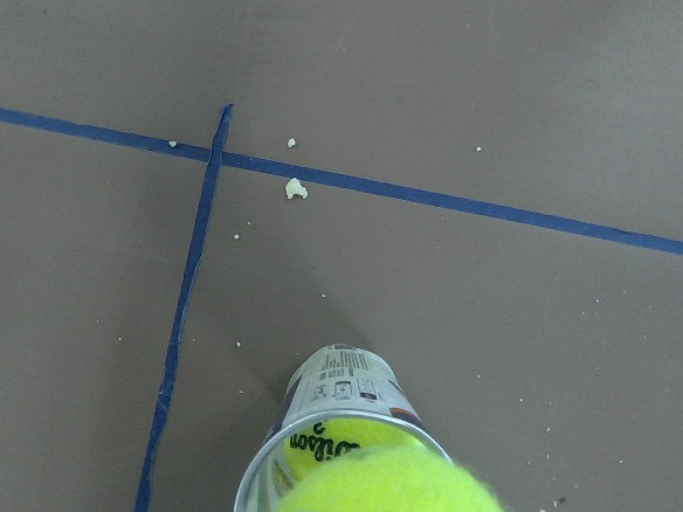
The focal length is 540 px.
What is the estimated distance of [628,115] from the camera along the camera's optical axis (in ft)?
1.297

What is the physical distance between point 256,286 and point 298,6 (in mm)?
209

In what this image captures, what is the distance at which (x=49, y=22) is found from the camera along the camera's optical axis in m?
0.399

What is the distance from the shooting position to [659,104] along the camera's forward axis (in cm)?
39.6

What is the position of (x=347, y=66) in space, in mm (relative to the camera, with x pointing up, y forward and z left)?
(139, 397, -5)

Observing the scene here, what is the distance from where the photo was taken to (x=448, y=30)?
1.304 feet

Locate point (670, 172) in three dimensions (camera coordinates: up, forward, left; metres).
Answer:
(0.061, 0.394, -0.242)

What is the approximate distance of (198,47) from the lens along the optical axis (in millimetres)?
398

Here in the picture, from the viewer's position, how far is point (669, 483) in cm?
38.6

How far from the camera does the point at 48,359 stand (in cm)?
39.0

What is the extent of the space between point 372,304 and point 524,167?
0.490ft

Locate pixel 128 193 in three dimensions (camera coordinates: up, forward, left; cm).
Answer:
(4.5, 39.5, 15.4)

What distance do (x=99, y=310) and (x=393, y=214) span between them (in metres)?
0.222

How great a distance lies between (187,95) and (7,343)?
220mm

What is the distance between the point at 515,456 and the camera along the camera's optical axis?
0.387 m

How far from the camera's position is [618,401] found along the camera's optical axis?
388 mm

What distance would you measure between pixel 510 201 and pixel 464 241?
0.044 m

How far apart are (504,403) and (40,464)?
33.3cm
